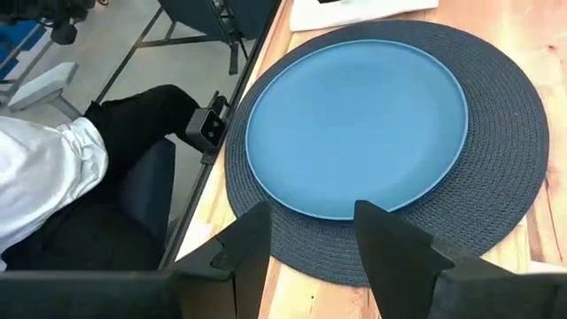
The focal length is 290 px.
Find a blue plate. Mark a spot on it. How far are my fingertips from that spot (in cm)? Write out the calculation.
Where the fingertips would meet: pixel (312, 210), depth ≈ 10.9 cm
Blue plate: pixel (359, 120), depth ≈ 36.7 cm
Forward = object depth - fingertip depth = 36.7 - 10.9 = 25.8 cm
Right of the fingertips ≈ 8.4 cm
Down from the fingertips ≈ -7.1 cm
Distance = sqrt(forward^2 + right^2 + down^2) = sqrt(25.8^2 + 8.4^2 + (-7.1)^2) = 28.0 cm
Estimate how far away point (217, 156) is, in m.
0.424
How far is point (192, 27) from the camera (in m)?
2.245
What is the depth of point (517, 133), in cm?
29.7
